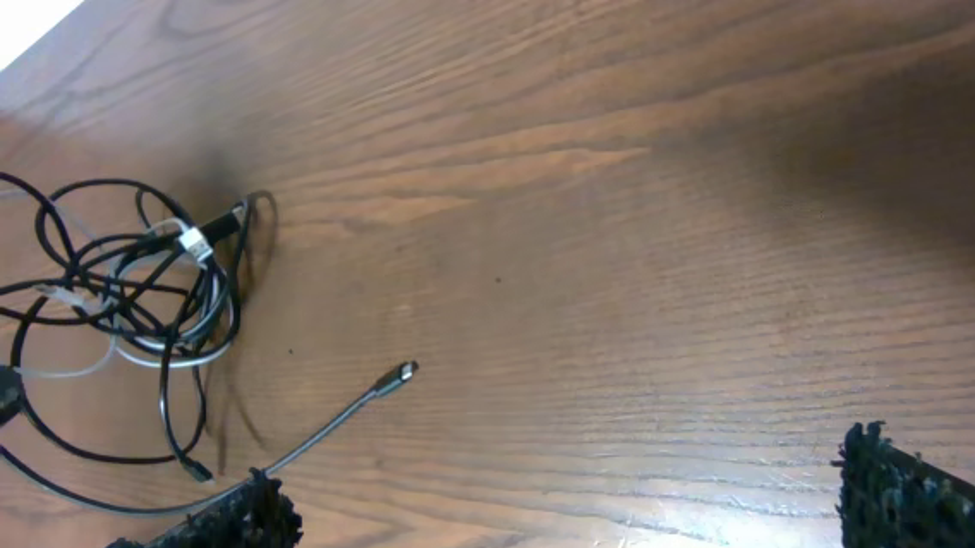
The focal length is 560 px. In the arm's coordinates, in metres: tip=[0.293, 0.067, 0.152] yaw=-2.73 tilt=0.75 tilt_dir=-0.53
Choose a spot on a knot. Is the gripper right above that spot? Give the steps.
Knot: at (136, 294)
Where the gripper would land: (730, 442)
Gap right in the image ≈ -0.384 m
Gap up in the image ≈ 0.085 m
Image right, in the arm's axes = (cos(yaw), sin(yaw)) = (cos(-2.73), sin(-2.73)) = (-0.916, -0.400)
Image up, in the arm's axes = (-sin(yaw), cos(yaw)) = (0.400, -0.916)
Move = gap right × image right + gap up × image up = -0.384 × (-0.916, -0.400) + 0.085 × (0.400, -0.916) = (0.386, 0.076) m
Goal = tip + move = (0.293, 0.067) + (0.386, 0.076) = (0.679, 0.143) m
Length of the move = √(0.386² + 0.076²) = 0.393 m
Lined up (within 0.02 m)? 0.393 ≥ 0.02, so no
